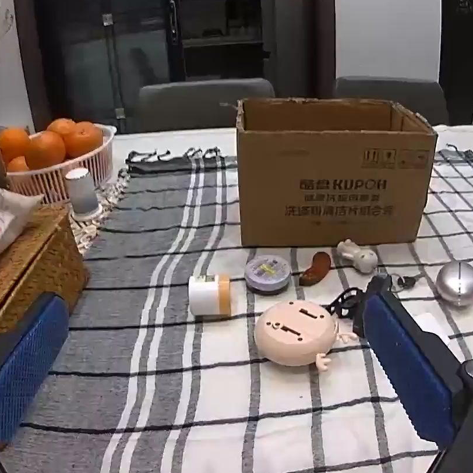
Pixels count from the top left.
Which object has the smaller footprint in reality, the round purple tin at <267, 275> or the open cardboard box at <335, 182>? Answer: round purple tin
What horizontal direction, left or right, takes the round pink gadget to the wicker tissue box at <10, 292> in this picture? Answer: left
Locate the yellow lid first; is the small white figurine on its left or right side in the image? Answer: right
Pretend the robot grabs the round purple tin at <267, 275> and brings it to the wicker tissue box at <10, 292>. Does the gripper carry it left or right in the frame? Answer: left
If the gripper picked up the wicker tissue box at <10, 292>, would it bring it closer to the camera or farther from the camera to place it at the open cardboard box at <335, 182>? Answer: farther
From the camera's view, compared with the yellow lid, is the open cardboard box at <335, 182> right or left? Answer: right
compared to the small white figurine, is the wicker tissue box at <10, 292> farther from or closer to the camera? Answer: closer
